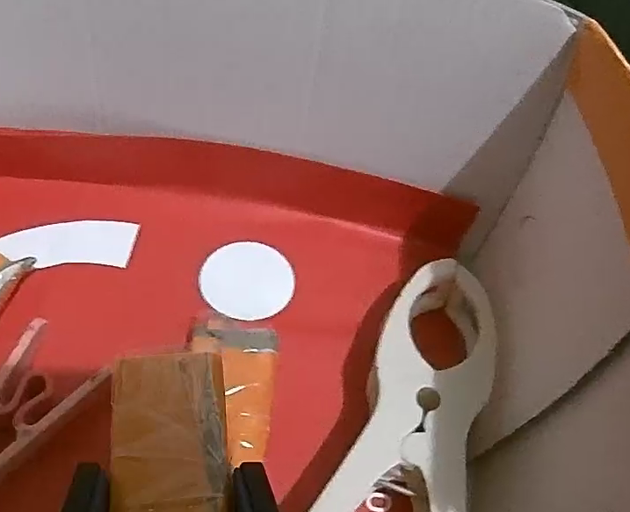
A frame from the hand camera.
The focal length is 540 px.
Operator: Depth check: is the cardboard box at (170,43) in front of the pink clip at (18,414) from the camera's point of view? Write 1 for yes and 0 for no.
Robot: 0
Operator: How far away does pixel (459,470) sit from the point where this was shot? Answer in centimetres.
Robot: ~12.7 cm
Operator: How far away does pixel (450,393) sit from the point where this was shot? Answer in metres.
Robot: ~0.139 m
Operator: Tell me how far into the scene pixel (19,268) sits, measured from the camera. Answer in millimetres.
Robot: ~152 mm
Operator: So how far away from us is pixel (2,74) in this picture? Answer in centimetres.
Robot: ~14.9 cm
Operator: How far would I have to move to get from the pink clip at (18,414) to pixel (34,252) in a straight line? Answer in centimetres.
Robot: ~6.1 cm
